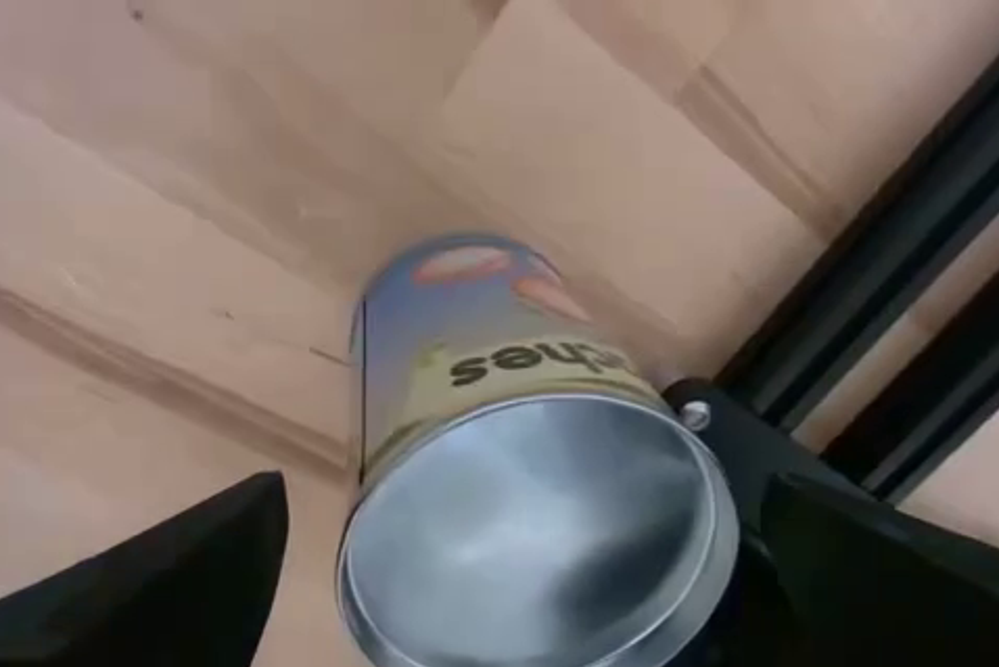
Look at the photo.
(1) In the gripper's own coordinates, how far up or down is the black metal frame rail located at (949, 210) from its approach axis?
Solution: 3.4 centimetres up
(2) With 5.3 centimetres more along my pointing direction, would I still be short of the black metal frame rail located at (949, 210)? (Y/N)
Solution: Y
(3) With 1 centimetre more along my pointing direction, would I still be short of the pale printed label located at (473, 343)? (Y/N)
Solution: Y
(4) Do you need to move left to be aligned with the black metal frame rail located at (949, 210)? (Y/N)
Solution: N
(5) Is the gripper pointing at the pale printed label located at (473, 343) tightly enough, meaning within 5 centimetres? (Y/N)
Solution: Y
